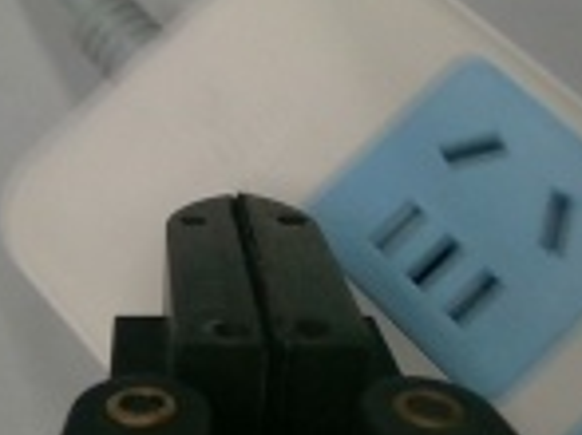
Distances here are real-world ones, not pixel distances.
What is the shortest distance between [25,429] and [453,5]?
9.3 cm

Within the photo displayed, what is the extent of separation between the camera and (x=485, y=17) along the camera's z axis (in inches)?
6.07

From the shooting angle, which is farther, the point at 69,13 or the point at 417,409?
the point at 69,13

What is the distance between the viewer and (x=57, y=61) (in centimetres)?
15.5

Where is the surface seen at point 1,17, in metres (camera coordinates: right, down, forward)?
(-0.055, -0.038, 0.158)

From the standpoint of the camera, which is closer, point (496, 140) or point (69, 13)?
point (496, 140)

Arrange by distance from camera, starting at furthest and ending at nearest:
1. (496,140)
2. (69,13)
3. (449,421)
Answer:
(69,13) → (496,140) → (449,421)

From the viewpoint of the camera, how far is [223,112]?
0.120 m

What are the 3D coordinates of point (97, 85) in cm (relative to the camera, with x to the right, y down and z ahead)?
(-3.6, -2.4, 15.4)

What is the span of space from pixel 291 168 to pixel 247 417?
50mm

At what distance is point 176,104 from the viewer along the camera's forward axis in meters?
0.121

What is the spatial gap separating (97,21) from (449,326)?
7.5 cm

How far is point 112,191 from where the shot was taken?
118mm

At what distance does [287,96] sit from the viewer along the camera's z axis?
0.395 feet

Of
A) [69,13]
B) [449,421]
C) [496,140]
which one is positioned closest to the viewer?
[449,421]

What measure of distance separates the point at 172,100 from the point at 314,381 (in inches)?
2.33

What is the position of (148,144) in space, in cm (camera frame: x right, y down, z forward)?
(-2.0, -1.0, 12.0)

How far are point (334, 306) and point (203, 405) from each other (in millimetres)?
16

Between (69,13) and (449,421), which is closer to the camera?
(449,421)

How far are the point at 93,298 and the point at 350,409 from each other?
51mm

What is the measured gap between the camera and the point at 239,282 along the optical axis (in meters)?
0.081

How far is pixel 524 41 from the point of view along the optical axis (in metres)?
0.153

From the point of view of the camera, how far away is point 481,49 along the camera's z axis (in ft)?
0.399
